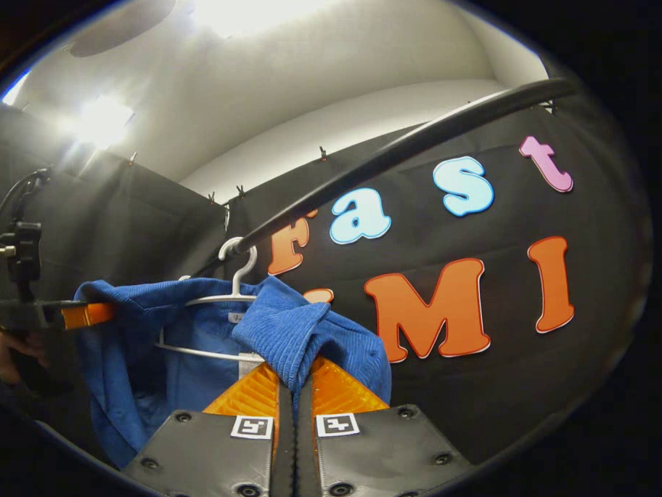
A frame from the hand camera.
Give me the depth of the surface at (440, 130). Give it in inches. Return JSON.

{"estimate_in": 5.1}

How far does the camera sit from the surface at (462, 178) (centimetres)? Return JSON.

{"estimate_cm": 70.0}

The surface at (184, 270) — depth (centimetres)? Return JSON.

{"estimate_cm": 94.6}

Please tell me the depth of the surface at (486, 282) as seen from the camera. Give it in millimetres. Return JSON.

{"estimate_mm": 563}

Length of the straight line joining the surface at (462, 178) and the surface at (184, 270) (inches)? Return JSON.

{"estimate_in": 49.6}

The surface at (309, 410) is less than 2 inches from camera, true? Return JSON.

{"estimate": false}

